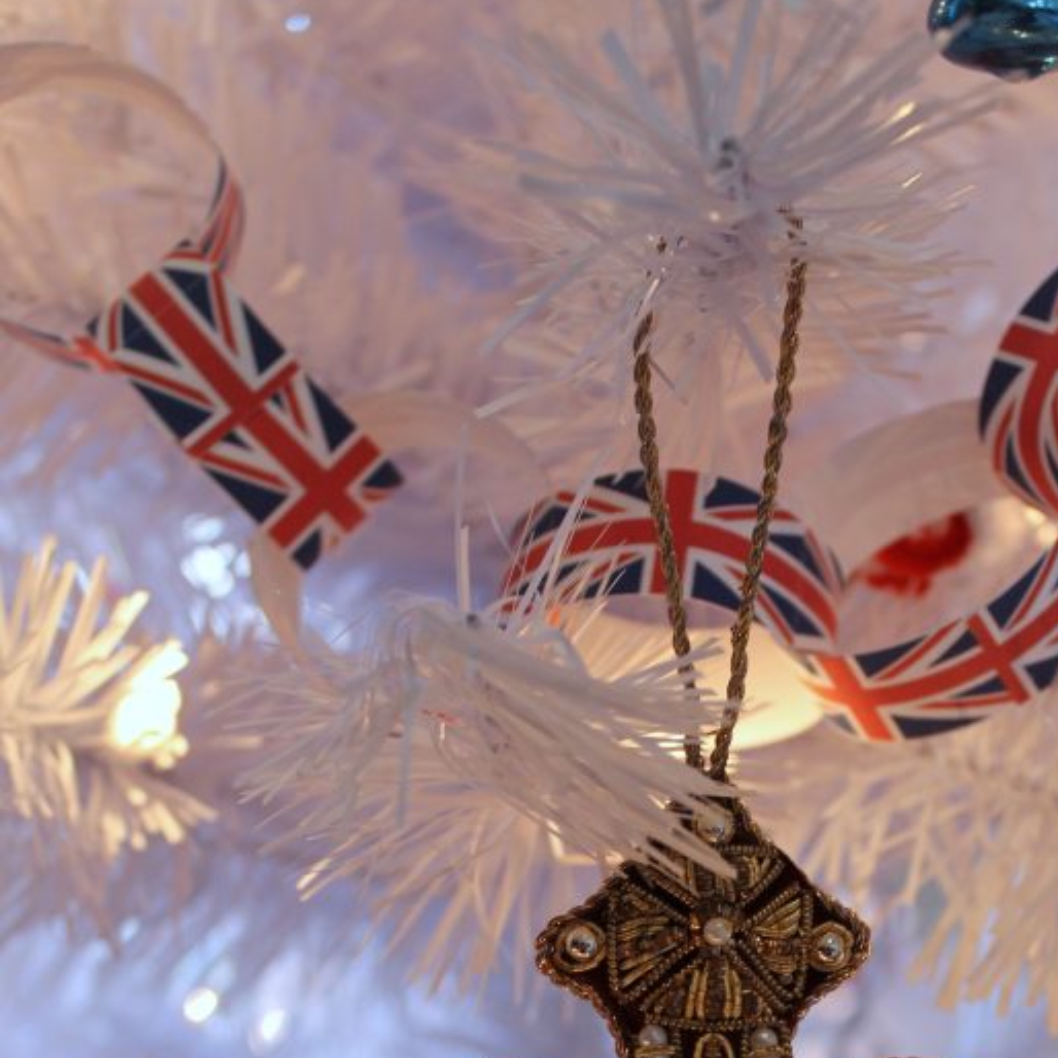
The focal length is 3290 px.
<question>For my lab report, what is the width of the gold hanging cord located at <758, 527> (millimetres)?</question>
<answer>I'd estimate 15 millimetres.</answer>
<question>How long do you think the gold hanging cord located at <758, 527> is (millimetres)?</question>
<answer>It's 66 millimetres long.</answer>
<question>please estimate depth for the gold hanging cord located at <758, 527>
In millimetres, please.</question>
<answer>Depth: 422 millimetres.</answer>
